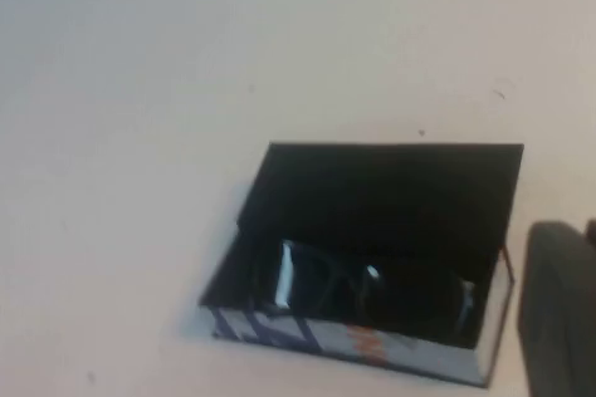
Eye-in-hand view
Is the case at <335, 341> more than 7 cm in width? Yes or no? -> yes
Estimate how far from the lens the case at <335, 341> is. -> I'd estimate 412 mm.
